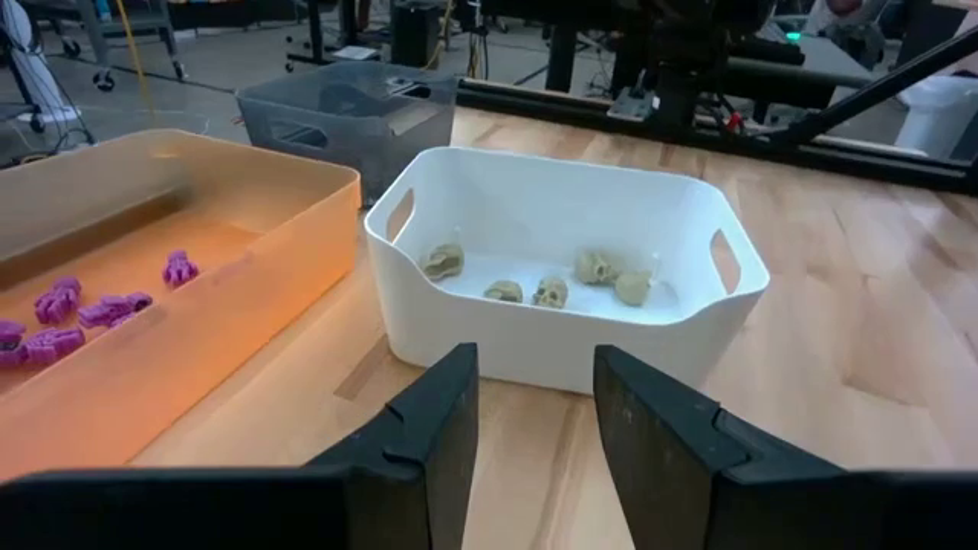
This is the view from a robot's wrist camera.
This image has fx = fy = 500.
Quick check: the glossy orange tray @ (161, 191) or the white tray @ (527, 208), which is closer to the claw?
Answer: The white tray
